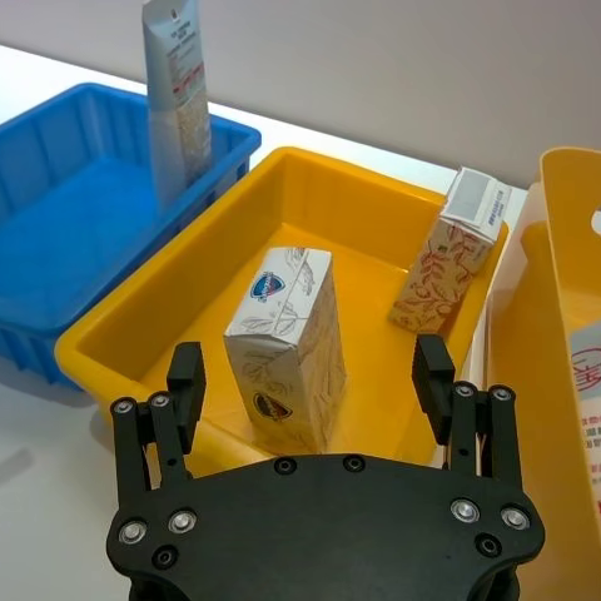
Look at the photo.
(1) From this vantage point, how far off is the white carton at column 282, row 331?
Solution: Roughly 20.5 cm
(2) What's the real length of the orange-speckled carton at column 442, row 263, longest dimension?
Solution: Roughly 11.1 cm
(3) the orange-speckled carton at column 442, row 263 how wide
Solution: Roughly 3.4 cm
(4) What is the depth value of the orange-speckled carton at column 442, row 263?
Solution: Roughly 29.6 cm
